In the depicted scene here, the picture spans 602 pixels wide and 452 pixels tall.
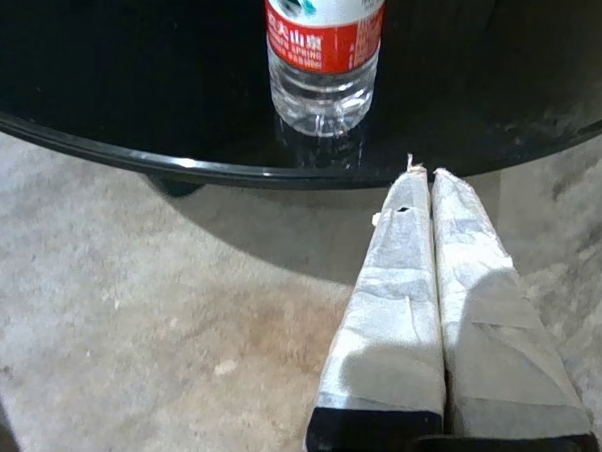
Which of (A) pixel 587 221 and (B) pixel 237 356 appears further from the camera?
(A) pixel 587 221

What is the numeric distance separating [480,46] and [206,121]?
8.36 inches

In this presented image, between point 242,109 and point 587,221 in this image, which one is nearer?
point 242,109

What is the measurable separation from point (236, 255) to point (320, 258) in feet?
0.394

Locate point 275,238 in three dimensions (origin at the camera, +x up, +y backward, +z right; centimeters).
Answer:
(-1.9, -79.2, -3.5)

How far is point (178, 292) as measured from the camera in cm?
75.6

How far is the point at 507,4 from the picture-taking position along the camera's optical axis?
409 mm

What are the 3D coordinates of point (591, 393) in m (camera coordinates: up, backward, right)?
(-0.233, -0.682, 0.400)

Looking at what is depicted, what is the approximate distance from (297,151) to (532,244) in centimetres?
57.3

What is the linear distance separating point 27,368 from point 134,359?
5.05 inches

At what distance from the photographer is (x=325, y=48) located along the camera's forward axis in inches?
11.04

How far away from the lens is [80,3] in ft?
1.348

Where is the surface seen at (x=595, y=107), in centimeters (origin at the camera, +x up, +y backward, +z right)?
(8.7, -35.9, 21.6)

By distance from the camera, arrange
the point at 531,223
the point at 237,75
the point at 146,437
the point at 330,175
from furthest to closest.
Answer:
1. the point at 531,223
2. the point at 146,437
3. the point at 237,75
4. the point at 330,175

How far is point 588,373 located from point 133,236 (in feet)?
2.212

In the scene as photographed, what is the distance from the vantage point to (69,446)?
0.674 meters

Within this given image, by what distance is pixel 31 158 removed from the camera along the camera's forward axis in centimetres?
85.9

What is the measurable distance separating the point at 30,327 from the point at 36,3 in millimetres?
469

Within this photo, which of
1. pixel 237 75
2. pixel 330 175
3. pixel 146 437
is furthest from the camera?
pixel 146 437

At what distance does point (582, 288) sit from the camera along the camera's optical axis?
749mm

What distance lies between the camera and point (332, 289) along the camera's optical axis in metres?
0.754

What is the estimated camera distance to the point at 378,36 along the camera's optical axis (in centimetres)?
29.6

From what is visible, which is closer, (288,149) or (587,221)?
(288,149)
